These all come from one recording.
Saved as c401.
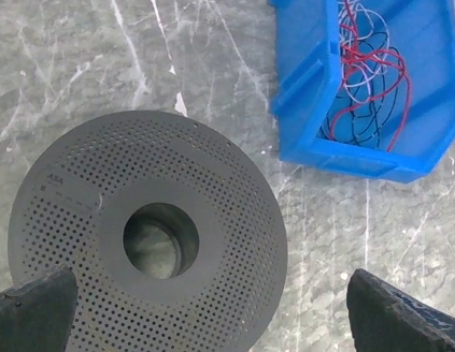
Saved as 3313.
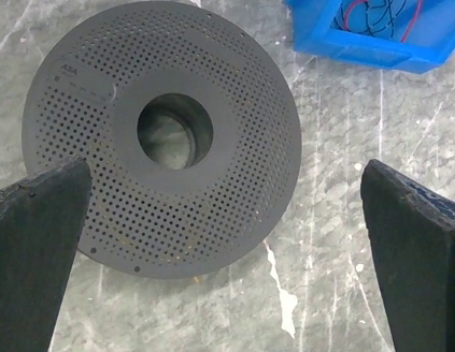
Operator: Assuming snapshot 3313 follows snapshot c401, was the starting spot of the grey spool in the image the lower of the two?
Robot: yes
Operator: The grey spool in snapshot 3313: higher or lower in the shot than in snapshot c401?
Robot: higher
